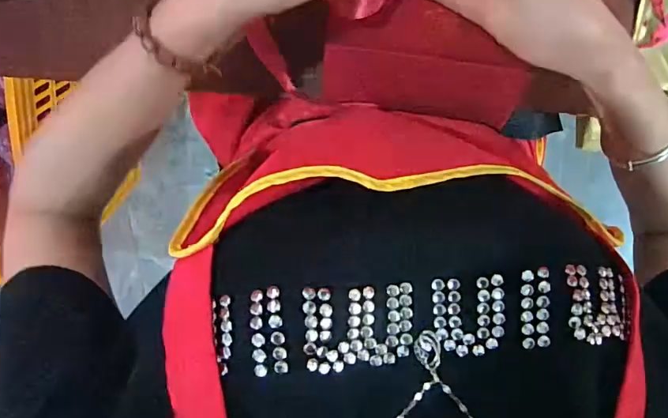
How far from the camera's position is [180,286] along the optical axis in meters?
0.194

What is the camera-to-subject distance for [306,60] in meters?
0.338

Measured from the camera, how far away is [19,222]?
0.260 metres

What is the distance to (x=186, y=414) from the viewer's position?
16.2 cm

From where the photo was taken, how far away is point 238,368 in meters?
0.170

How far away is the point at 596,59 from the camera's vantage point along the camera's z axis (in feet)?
0.665

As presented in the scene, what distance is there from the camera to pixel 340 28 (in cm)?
28.9

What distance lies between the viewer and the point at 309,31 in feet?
1.073
